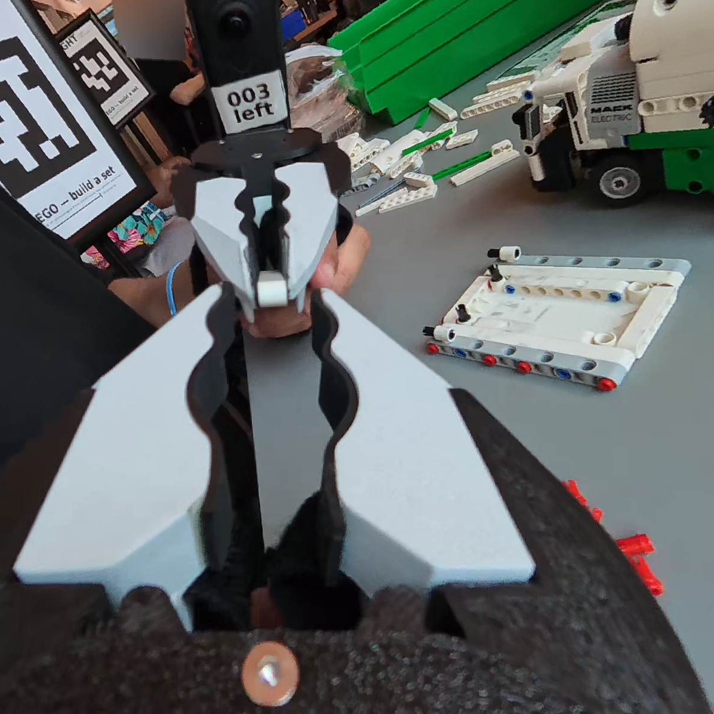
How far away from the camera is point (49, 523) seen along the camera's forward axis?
2.49 inches

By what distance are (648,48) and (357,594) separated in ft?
0.82

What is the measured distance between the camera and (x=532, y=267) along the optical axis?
267 millimetres

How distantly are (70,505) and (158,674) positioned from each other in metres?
0.03

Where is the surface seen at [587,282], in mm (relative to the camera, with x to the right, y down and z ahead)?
(103, -35, 243)

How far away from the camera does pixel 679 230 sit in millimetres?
254

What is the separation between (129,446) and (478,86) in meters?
0.59

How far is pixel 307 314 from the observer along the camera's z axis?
290 mm

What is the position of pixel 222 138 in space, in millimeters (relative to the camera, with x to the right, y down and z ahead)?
(-82, -130, 275)

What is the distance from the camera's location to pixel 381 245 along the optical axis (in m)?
0.38

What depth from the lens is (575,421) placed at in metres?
0.20

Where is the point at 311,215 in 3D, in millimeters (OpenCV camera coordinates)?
(-20, -58, 197)

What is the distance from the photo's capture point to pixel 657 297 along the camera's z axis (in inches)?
8.65

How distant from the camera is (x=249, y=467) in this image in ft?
0.92

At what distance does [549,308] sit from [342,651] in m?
0.22

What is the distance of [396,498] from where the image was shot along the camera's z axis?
0.246 ft
